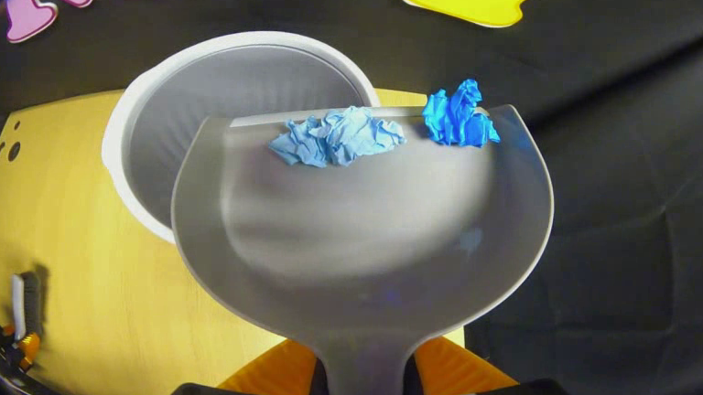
* **range to the spot at pixel 270,272:** 15.8 cm
* **est. distance the spot at pixel 241,389 to the spot at pixel 308,375:** 2.6 cm
* **Distance (the spot at pixel 410,356, the spot at pixel 270,272):** 9.4 cm
